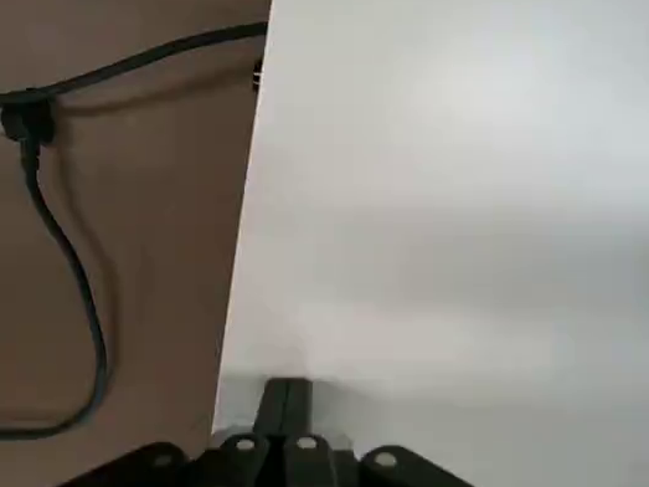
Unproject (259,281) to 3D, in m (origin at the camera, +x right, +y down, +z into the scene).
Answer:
(-0.020, 0.012, 0.147)

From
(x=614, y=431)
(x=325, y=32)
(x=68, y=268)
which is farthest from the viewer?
(x=68, y=268)

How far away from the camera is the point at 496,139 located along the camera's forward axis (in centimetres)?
14.1

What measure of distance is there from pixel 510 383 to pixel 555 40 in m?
0.105

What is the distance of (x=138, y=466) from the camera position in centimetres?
9.9

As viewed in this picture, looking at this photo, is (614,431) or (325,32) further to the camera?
(614,431)

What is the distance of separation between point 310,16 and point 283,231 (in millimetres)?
61

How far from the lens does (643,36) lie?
13.6cm

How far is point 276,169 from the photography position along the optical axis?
0.463 ft

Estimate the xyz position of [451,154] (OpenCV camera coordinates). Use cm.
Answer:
(3.7, -2.6, 14.2)

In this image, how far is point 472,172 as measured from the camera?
14.3 cm

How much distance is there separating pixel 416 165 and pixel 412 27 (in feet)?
0.124

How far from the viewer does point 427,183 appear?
5.63 inches

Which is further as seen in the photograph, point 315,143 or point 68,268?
point 68,268

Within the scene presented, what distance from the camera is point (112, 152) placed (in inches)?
13.52

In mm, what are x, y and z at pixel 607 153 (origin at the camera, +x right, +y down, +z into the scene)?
(83, -27, 143)

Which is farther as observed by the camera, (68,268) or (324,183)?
(68,268)

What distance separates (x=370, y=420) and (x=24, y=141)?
296 millimetres

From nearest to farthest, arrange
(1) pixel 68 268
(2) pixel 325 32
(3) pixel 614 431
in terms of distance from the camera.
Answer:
(2) pixel 325 32 → (3) pixel 614 431 → (1) pixel 68 268

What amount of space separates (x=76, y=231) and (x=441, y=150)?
1.004 ft

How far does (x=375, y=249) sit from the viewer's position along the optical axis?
146mm

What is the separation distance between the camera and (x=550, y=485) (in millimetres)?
166

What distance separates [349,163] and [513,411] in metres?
0.098
